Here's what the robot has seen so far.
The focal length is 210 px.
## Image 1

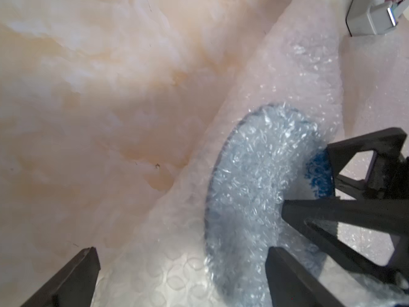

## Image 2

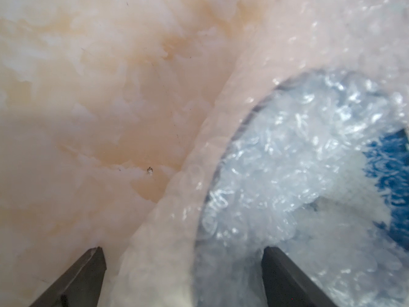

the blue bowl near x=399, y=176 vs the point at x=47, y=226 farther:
the blue bowl near x=399, y=176
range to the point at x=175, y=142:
10.9 cm
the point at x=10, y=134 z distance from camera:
7.4 cm
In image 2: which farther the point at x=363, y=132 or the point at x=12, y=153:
the point at x=363, y=132
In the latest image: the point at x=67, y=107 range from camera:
8.4 cm
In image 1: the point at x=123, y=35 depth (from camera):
12.4 cm
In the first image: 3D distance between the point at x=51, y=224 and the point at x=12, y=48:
8.7 cm
